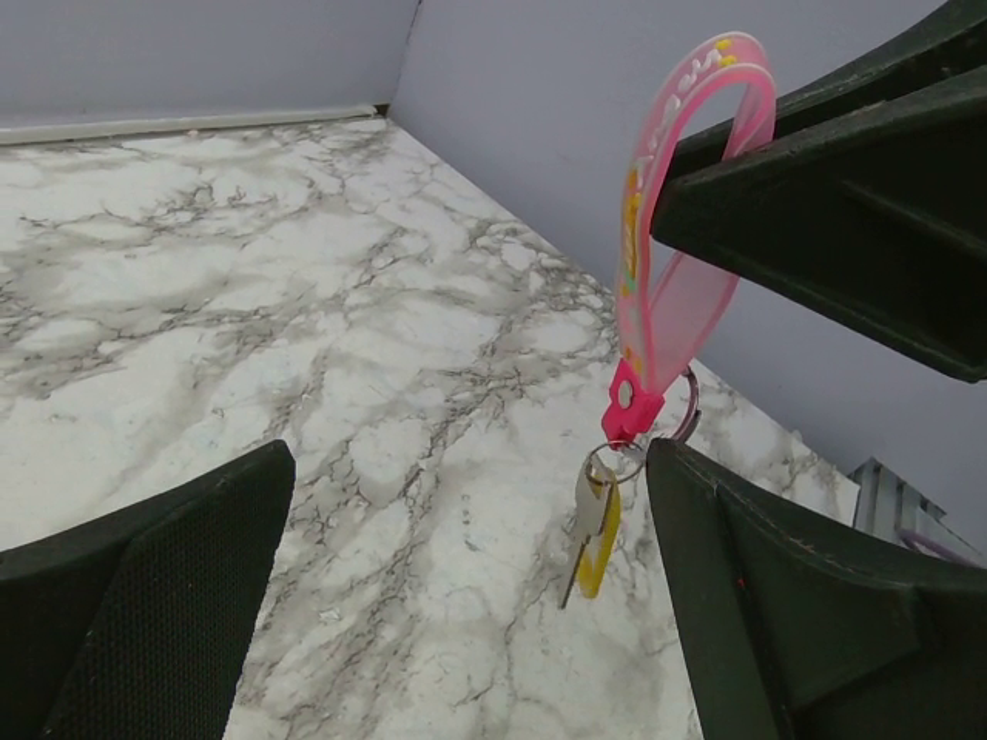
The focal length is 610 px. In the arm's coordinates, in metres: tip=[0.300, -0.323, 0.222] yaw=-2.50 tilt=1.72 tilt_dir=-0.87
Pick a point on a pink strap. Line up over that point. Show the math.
Pink strap: pixel (666, 322)
Going straight down, the gripper lands at: (303, 736)
Error right in the image ≈ 0.033 m
Error up in the image ≈ 0.016 m
Image right, in the arm's axes = (cos(yaw), sin(yaw)) = (cos(-2.50), sin(-2.50)) = (-0.801, -0.598)
Image up, in the arm's axes = (-sin(yaw), cos(yaw)) = (0.598, -0.801)
Move = error right × image right + error up × image up = 0.033 × (-0.801, -0.598) + 0.016 × (0.598, -0.801) = (-0.017, -0.033) m
New position = tip + move = (0.300, -0.323) + (-0.017, -0.033) = (0.283, -0.356) m
Distance to move = √((-0.017)² + (-0.033)²) = 0.037 m
Lined up to begin with (within 0.02 m)? 0.037 ≥ 0.02, so no
